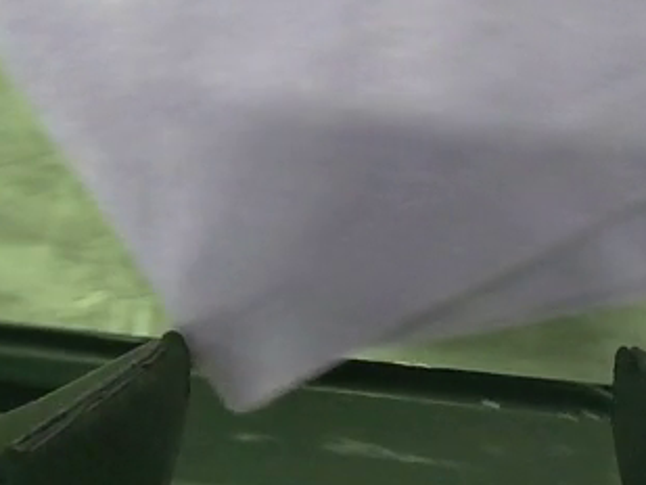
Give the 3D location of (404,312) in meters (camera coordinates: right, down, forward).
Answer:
(0.016, 0.013, 0.155)

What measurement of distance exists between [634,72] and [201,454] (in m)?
0.12

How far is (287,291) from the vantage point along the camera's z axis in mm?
158

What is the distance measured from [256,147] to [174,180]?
1.7cm

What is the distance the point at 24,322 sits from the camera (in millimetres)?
178

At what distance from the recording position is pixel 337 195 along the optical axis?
0.14 metres

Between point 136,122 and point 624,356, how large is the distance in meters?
0.09

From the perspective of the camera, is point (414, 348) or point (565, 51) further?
point (414, 348)

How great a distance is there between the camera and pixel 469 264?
0.15 meters

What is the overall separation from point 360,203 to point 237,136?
0.02 meters

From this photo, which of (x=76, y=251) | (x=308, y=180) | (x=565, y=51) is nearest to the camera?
(x=565, y=51)

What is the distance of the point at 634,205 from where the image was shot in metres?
0.13

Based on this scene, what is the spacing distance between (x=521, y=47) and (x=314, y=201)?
0.04m

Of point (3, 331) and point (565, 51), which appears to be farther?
point (3, 331)

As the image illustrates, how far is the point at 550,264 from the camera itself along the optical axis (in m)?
0.14

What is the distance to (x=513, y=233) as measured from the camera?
0.461 feet

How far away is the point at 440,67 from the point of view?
127mm

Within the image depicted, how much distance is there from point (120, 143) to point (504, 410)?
8.9 cm

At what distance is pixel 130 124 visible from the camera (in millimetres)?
145

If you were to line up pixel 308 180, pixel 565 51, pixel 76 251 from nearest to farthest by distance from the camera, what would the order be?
1. pixel 565 51
2. pixel 308 180
3. pixel 76 251

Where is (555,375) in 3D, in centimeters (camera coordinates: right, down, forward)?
(4.6, 2.6, 15.6)

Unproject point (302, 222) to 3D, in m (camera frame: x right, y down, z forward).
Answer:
(-0.003, -0.003, 0.149)

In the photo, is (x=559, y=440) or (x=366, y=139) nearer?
(x=366, y=139)
